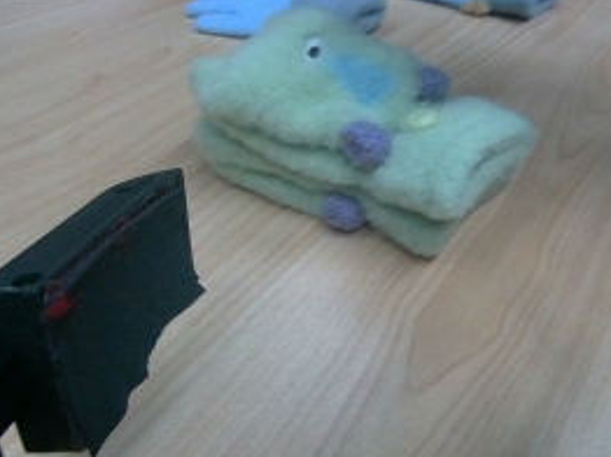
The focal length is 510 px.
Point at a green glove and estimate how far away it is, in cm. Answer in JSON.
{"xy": [360, 131], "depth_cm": 16.3}
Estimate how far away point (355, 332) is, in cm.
14.8
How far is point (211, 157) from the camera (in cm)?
19.5
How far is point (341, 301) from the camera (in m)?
0.16
